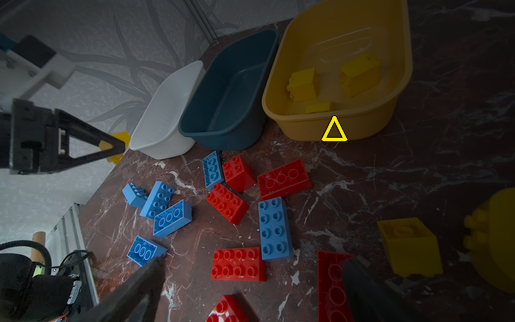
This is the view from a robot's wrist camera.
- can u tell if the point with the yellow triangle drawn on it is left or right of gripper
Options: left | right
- right
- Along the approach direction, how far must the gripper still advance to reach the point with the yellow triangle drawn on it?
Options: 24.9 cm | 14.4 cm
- 14.4 cm
